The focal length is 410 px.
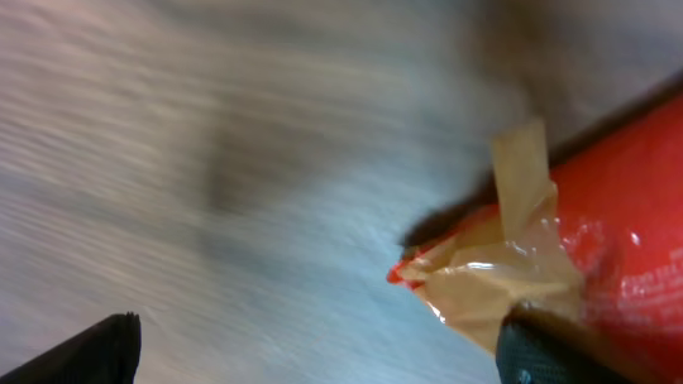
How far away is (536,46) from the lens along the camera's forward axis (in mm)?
72

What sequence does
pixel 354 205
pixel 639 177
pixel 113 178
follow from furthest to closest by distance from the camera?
pixel 113 178 → pixel 354 205 → pixel 639 177

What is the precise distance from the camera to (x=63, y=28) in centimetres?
9.9

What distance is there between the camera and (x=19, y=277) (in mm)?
161

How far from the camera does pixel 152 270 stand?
5.19 inches

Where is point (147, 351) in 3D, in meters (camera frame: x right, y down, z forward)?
(-0.075, 0.062, 0.155)

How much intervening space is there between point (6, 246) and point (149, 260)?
0.240 feet

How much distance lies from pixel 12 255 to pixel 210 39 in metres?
0.14

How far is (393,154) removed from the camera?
88 mm

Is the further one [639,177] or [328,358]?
[328,358]

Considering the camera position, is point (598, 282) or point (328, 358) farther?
point (328, 358)

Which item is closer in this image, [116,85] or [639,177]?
[639,177]

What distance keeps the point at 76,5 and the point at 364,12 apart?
72mm

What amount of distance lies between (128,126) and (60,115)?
25 mm

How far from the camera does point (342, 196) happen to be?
9.7cm

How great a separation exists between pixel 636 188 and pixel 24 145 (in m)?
0.16

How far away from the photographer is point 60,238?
140 mm

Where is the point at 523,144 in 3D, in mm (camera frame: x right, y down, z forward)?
(34, -9, 79)

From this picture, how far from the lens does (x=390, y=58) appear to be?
8.0 centimetres

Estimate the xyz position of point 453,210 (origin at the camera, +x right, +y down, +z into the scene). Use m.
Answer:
(0.024, 0.004, 0.090)

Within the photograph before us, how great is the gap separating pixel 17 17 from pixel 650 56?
5.56 inches

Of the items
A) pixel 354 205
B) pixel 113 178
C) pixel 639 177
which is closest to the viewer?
pixel 639 177

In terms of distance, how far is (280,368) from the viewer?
0.439 feet
